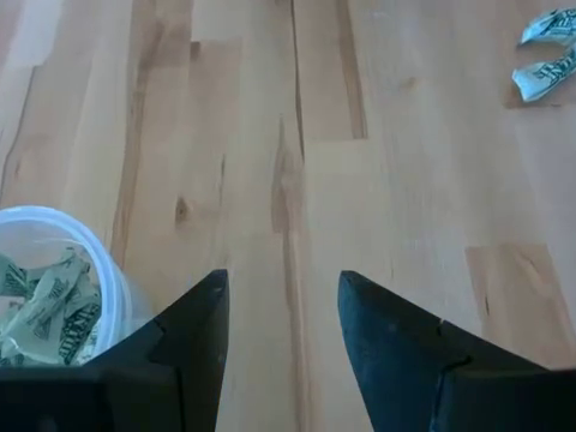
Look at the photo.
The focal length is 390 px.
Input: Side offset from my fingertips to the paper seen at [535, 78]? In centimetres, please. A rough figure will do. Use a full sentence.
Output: Compared with the fingertips, the paper seen at [535, 78] sits off to the side by 17 cm to the right.
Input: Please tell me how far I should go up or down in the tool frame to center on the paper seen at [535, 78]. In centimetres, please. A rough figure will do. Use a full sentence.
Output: In the wrist view, the vertical jog that puts the tool tip in line with the paper seen at [535, 78] is 6 cm up.
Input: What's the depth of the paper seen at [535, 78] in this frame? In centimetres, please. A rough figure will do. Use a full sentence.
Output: As far as I can tell, the paper seen at [535, 78] is 24 cm from the camera.
